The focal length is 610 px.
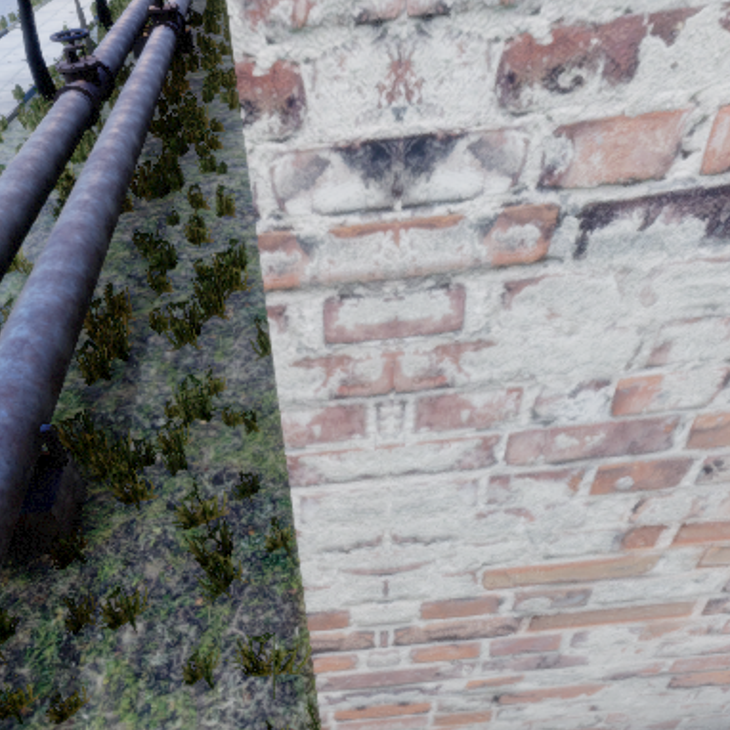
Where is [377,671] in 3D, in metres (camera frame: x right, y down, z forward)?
(0.03, 1.30, 2.67)

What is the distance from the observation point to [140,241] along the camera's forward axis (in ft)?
25.1

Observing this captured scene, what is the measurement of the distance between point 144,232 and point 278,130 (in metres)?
7.82

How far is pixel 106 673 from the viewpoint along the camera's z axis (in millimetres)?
3798

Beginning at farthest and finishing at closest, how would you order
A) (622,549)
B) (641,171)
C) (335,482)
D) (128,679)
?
(128,679) > (622,549) > (335,482) > (641,171)

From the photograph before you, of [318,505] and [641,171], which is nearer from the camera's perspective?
[641,171]

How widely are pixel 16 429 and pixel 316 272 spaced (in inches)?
132

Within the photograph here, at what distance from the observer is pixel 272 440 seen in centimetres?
531

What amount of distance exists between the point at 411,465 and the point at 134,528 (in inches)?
139

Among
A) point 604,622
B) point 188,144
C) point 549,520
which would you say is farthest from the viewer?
point 188,144

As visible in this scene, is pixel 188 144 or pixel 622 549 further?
pixel 188 144

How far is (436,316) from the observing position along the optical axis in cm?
147

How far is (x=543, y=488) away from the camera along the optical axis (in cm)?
197

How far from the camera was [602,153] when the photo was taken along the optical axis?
4.16 feet

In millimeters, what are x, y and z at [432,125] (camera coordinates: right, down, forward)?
(122, -454, 1166)

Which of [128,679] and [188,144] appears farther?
[188,144]

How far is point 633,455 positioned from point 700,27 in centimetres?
118

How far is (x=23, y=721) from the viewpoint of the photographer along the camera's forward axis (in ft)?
11.7

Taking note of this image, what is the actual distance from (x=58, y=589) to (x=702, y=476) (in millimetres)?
4094

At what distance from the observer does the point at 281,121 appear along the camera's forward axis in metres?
1.11

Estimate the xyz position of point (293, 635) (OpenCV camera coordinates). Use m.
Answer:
(-0.49, 1.76, 4.04)

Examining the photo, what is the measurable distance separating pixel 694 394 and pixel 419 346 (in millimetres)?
802

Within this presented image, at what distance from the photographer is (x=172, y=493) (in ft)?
15.9
